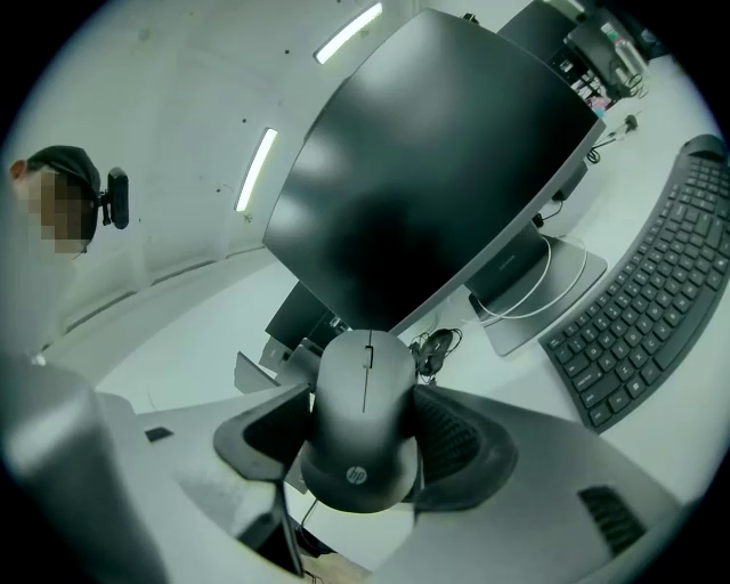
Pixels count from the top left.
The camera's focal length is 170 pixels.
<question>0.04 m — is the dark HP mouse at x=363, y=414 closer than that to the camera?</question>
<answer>no</answer>
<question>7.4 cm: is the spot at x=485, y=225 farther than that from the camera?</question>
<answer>yes</answer>
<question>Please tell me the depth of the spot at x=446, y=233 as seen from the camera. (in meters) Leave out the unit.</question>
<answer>0.196</answer>
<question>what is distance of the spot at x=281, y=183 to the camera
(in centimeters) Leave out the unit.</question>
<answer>270.5</answer>
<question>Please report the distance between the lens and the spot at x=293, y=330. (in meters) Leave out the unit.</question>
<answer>0.920</answer>
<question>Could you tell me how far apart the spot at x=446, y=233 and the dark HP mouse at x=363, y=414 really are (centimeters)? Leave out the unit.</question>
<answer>21.0</answer>
